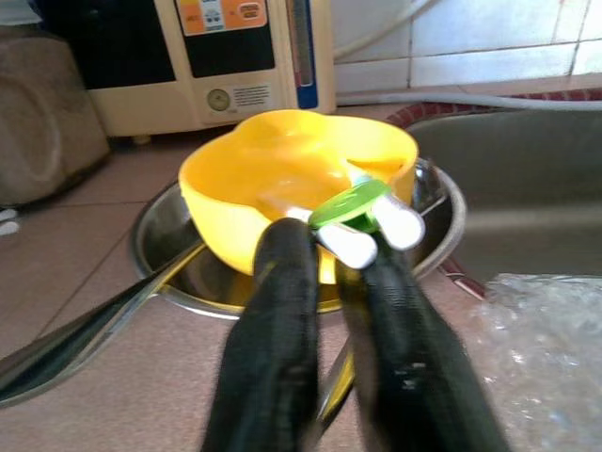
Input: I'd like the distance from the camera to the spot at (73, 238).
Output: About 0.249 m
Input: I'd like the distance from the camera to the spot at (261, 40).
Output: About 0.305 m
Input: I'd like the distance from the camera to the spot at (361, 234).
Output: About 0.083 m
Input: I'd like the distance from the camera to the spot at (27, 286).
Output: About 0.211 m
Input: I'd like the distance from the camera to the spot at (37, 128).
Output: About 0.270 m
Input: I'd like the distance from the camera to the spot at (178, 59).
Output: About 0.314 m
